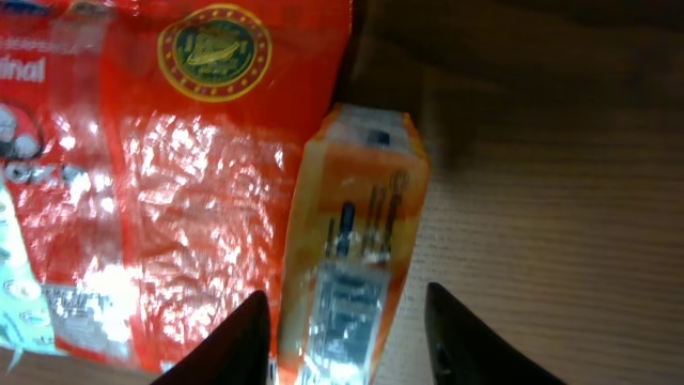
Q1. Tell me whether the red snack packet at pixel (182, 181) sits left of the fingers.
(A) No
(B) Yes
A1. B

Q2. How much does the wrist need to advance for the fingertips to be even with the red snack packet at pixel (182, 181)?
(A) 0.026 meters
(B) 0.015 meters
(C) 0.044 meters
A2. B

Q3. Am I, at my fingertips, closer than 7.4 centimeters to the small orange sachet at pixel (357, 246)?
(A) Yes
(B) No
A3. A

